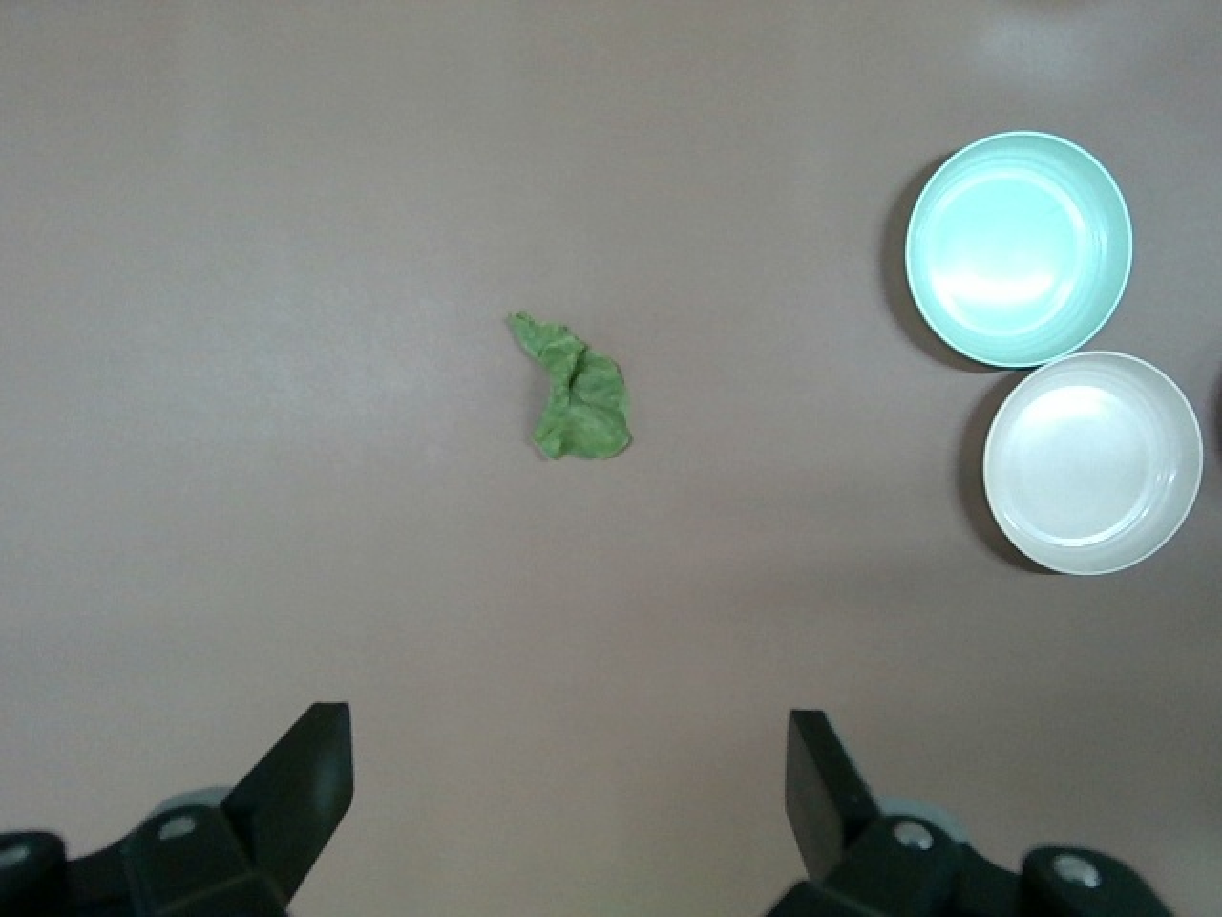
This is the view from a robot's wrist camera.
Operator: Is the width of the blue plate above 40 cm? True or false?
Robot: false
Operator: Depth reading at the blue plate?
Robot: Maybe 64.8 cm.
